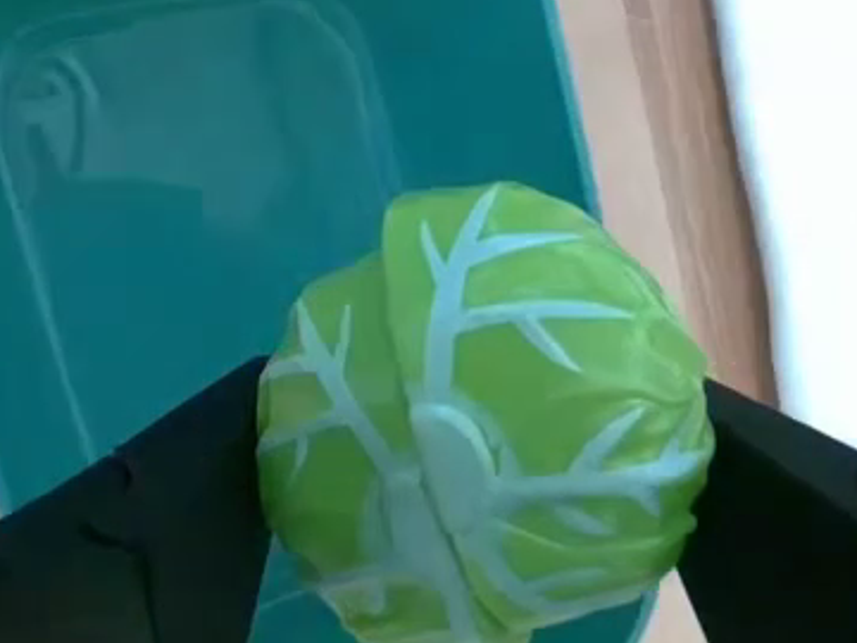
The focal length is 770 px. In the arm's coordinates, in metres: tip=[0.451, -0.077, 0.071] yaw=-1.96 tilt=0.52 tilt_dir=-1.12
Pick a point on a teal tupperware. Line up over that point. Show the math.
Teal tupperware: pixel (182, 141)
Spot straight below the gripper: (470, 399)
Error right in the picture ≈ -0.034 m
Error up in the picture ≈ 0.046 m
Picture right, in the arm's axes = (cos(yaw), sin(yaw)) = (cos(-1.96), sin(-1.96)) = (-0.379, -0.925)
Picture up, in the arm's axes = (-sin(yaw), cos(yaw)) = (0.925, -0.379)
Move = error right × picture right + error up × picture up = -0.034 × (-0.379, -0.925) + 0.046 × (0.925, -0.379) = (0.055, 0.014) m
Goal = tip + move = (0.451, -0.077) + (0.055, 0.014) = (0.506, -0.063) m
Distance to move = √(0.055² + 0.014²) = 0.057 m
Lined up to begin with (within 0.02 m)? 0.057 ≥ 0.02, so no
